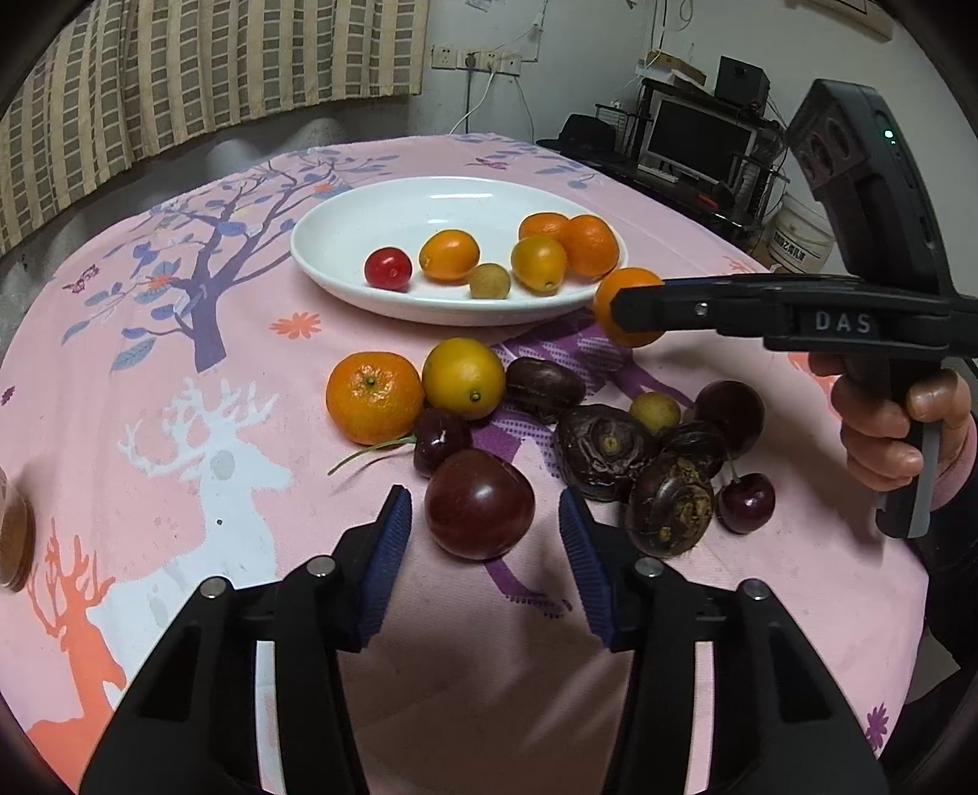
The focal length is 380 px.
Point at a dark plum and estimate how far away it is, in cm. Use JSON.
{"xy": [480, 503], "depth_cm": 11.4}
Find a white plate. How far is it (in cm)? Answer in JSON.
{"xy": [334, 238], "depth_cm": 26.9}
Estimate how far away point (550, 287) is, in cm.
23.3
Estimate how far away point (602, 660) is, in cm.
10.7
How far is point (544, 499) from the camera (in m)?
0.15
